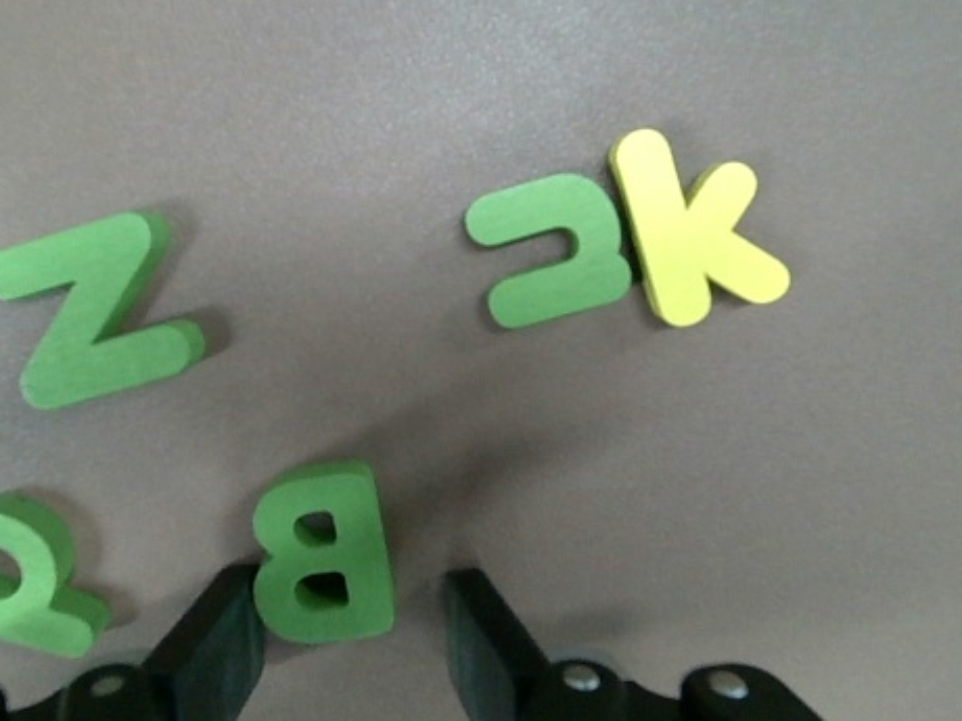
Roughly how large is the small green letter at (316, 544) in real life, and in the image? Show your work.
Real size: about 3.2 cm
Opposite edges: (305, 466), (330, 640)
Apparent size = sqrt((330 - 305)^2 + (640 - 466)^2) = 176 px
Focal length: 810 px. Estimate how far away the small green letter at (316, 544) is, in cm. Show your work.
Depth = focal length * real size / apparent size = 810 * 3.2 / 176 = 14.7 cm
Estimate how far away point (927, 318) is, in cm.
14.1
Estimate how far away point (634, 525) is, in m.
0.148
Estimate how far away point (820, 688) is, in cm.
15.1
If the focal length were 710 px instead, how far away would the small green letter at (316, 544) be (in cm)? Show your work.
Depth = focal length * real size / apparent size = 710 * 3.2 / 176 = 12.9 cm
